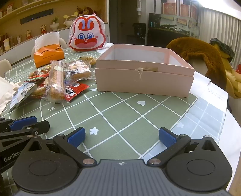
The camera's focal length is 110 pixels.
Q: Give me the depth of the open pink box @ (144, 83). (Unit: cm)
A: Close to 21.3 cm.
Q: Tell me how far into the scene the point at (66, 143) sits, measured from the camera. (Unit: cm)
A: 6.9 cm.
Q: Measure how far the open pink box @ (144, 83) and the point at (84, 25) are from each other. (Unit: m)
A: About 0.503 m.
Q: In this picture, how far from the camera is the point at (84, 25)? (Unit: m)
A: Its depth is about 0.466 m.
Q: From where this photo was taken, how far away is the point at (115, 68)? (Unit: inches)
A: Its depth is about 8.0 in.
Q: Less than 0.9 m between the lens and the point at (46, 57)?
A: yes
